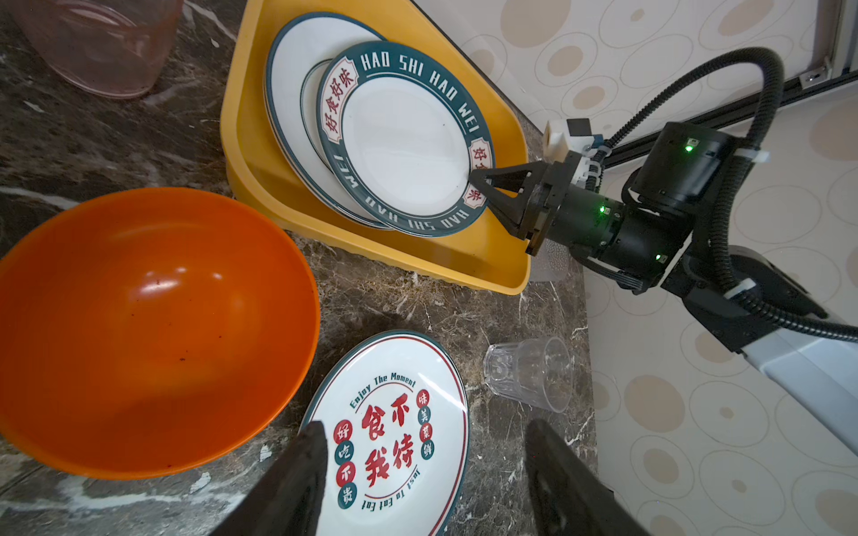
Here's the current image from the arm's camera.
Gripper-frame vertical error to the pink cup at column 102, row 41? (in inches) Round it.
up: 5

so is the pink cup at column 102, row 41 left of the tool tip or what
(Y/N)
Y

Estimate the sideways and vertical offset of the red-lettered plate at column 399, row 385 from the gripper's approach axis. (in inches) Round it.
left: 1, down: 6

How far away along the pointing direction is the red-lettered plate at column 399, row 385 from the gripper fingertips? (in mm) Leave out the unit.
165

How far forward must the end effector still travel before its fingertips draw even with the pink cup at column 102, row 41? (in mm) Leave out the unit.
119

